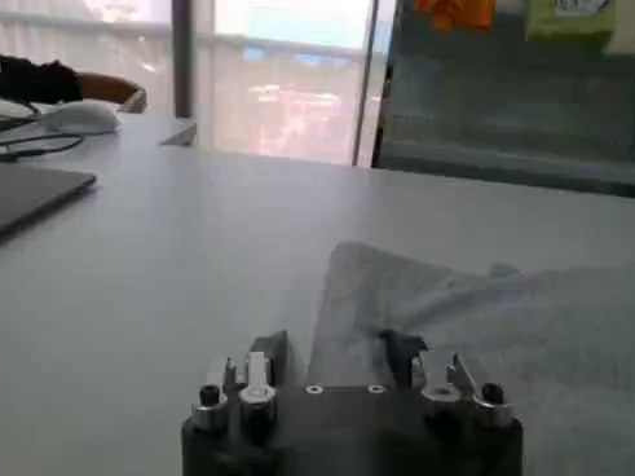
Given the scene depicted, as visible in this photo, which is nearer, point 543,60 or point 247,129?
point 543,60

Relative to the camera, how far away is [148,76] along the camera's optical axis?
1.68 m

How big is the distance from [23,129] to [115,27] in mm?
1271

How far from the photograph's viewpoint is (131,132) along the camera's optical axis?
2.108ft

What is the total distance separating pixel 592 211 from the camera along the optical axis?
0.53 meters

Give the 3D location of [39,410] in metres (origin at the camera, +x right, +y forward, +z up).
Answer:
(-0.116, 0.174, -0.072)

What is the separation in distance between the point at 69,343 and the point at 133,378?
0.04m

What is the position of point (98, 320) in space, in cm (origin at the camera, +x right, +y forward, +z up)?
(-12.1, 23.3, -4.5)

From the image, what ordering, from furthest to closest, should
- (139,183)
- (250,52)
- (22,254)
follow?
(250,52), (139,183), (22,254)

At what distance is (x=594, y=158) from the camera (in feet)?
3.90

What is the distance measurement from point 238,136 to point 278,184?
1.32 meters

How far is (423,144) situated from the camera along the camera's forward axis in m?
1.11

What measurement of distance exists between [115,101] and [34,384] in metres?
1.59

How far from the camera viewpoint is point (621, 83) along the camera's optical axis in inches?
54.62

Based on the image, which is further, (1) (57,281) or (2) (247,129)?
(2) (247,129)

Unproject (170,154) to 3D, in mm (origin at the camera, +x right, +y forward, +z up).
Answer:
(-192, 552, 108)

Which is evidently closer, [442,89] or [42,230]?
[42,230]

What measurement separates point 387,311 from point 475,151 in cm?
97.2

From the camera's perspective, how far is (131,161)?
51.2cm

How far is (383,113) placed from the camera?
991mm

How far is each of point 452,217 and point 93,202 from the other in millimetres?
350

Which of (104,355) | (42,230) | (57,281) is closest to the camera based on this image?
(104,355)

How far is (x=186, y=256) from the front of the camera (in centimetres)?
30.8
